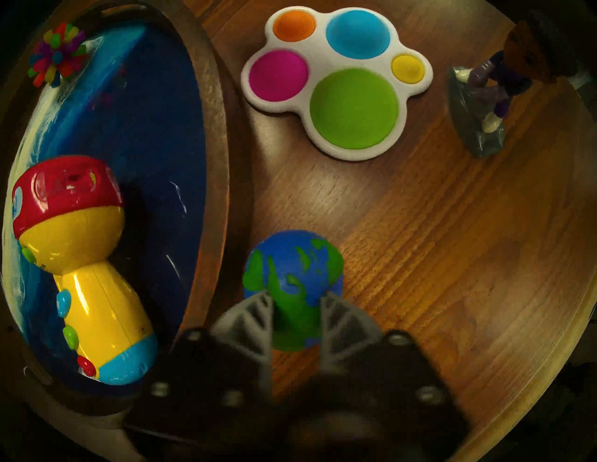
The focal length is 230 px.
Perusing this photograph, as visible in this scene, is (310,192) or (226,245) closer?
(226,245)

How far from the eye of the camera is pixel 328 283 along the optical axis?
112mm

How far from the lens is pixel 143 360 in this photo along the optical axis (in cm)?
12.5

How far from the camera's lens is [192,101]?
155 millimetres

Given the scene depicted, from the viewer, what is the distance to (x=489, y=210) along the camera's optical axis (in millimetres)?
146

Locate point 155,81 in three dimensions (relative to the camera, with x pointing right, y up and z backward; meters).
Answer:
(-0.115, 0.122, -0.158)

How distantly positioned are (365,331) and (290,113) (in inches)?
5.90

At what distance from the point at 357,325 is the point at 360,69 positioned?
16.6 cm

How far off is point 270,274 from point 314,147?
98 millimetres

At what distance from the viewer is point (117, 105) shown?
0.531 ft

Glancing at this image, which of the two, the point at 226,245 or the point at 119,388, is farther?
the point at 119,388

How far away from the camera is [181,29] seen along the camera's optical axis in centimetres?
11.8

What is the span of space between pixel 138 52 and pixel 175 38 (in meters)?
0.041

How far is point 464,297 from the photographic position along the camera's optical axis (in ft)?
0.487

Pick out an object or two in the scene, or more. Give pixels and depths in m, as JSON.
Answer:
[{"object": "globe ball", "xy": [293, 284], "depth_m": 0.107}, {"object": "tray", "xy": [215, 161], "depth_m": 0.118}]

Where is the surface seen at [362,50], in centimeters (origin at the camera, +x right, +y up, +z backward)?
(4.7, 13.3, -14.8)

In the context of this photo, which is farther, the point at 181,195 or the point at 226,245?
the point at 181,195

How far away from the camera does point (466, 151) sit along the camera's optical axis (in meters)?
0.148
